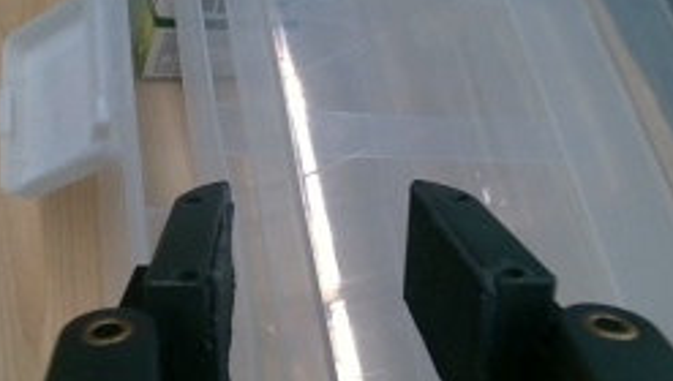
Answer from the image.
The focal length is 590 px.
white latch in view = true
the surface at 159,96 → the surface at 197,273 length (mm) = 243
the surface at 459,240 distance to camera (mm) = 85
